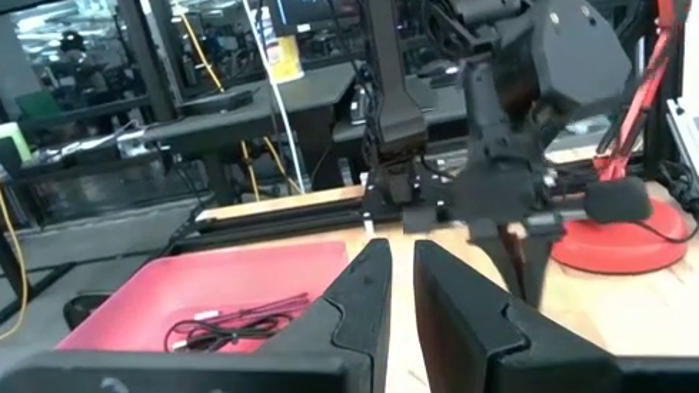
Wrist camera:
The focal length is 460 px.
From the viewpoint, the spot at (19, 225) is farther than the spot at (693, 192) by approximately 117 inches.
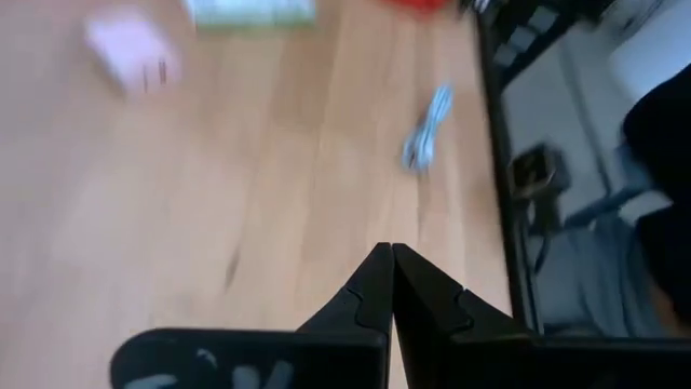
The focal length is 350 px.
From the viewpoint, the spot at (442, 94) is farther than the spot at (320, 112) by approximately 2 inches.
